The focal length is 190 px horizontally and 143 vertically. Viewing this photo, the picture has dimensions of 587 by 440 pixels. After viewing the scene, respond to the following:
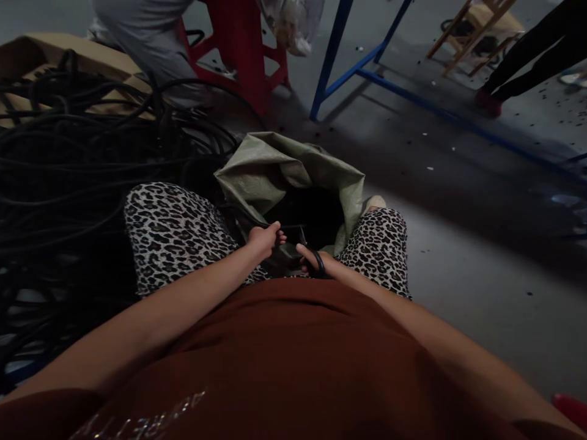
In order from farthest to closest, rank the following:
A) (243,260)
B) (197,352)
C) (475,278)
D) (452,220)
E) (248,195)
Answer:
(452,220), (475,278), (248,195), (243,260), (197,352)

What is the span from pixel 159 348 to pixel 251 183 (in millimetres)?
469

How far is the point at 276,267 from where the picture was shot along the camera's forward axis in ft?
2.024

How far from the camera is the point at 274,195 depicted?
632 mm

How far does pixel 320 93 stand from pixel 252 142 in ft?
2.174

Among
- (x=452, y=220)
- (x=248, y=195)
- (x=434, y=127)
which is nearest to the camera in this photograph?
(x=248, y=195)

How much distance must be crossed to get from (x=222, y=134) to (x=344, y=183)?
0.676 meters

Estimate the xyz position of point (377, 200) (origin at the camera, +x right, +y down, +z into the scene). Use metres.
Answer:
(0.396, -0.123, 0.868)

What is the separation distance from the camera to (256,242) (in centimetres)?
38.0

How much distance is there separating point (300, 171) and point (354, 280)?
397 millimetres

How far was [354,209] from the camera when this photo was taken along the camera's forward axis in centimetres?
53.4

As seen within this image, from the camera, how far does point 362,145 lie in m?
0.987

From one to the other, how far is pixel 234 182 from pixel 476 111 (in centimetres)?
171.1

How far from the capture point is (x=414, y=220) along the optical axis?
957 millimetres

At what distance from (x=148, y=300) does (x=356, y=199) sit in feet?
1.620

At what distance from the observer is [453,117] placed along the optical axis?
111.9cm

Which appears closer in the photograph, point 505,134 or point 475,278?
point 475,278

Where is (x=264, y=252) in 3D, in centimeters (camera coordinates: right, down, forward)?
(-5.5, 8.5, 38.4)

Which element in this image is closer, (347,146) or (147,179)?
(147,179)

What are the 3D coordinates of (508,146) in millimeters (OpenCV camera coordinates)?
(1414, -643, 1126)

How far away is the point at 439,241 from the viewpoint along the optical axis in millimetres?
916

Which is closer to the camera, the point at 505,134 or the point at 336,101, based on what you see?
the point at 336,101

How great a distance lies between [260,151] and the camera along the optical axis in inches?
17.82
